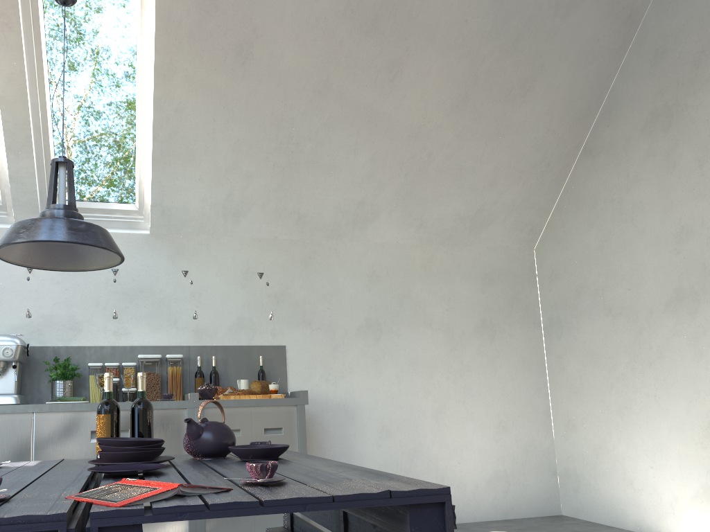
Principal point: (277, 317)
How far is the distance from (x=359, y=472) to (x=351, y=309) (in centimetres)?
337

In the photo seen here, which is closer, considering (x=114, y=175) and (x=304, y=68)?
(x=304, y=68)

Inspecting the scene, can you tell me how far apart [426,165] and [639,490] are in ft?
9.48

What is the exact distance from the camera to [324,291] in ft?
16.5

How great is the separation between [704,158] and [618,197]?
28.4 inches

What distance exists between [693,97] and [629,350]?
179 centimetres

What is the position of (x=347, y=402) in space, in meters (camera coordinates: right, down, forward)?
(0.54, 0.68, 4.92)

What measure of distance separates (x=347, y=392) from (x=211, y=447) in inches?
108

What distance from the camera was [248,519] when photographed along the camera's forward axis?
405cm

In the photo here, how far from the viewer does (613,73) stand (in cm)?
462

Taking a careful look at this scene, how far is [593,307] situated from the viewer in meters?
4.88

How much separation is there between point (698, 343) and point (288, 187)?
9.87 feet

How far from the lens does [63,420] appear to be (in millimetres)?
3862

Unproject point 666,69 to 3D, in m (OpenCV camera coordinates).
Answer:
(2.70, -1.72, 4.21)

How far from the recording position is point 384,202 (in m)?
4.96

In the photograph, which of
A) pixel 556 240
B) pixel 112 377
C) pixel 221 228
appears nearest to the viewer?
pixel 112 377

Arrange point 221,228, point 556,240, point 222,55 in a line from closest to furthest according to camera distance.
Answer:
point 222,55
point 221,228
point 556,240

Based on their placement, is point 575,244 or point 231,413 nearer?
point 231,413

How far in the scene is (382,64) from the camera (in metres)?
4.25

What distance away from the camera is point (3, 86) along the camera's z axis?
12.7 feet

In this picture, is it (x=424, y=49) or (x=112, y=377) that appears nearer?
(x=112, y=377)

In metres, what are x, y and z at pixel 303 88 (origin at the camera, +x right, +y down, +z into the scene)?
(0.18, -1.61, 4.25)

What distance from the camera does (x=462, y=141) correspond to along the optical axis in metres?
4.75
